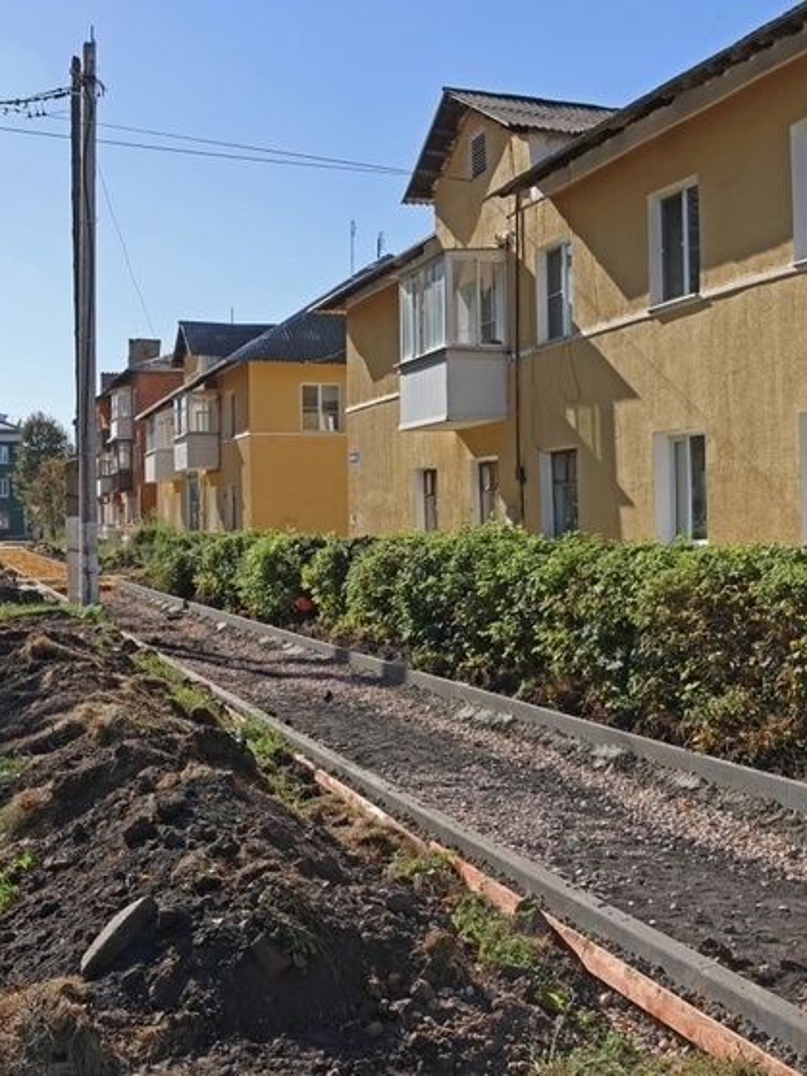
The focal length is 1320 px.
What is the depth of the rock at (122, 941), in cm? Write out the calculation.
Edges: (153, 898), (81, 975)
Real size ≈ 38.6 cm
Size in pixels = √((153 − 81)² + (975 − 898)²) = 105 px
Distance = focal length × real size ÷ size in pixels = 1320 × 38.6 ÷ 105 = 485.3 cm
